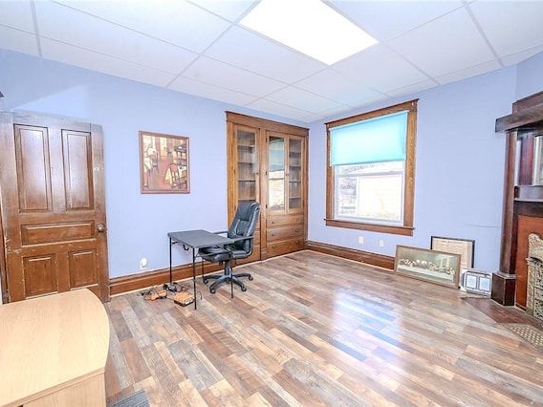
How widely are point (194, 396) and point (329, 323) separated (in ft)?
4.26

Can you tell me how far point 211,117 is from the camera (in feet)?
12.1

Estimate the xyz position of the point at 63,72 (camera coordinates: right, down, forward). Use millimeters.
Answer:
(-2130, -1347, 2575)

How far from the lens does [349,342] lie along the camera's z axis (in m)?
2.08

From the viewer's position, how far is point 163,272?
3294 mm

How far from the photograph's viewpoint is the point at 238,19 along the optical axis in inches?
76.0

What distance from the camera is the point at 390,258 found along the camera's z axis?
384 cm

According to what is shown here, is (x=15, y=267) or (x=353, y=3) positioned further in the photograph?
(x=15, y=267)

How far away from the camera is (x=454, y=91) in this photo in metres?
3.19

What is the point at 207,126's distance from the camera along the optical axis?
365 cm

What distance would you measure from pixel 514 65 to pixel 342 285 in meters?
3.02

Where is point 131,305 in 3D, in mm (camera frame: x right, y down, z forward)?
(-1497, 1087, 2703)

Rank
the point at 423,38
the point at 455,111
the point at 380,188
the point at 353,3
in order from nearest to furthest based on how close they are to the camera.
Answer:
1. the point at 353,3
2. the point at 423,38
3. the point at 455,111
4. the point at 380,188

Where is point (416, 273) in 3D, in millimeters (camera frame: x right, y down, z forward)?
(1955, 948, 3507)

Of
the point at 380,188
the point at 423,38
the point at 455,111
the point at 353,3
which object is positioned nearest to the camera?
the point at 353,3

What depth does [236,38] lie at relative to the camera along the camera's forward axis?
217 cm

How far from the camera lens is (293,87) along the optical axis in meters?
3.24

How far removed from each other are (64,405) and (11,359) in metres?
0.26

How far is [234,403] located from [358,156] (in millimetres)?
3658

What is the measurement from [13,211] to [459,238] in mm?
4841

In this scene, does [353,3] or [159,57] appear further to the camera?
[159,57]

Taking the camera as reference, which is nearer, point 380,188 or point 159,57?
point 159,57

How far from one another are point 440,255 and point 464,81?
214cm
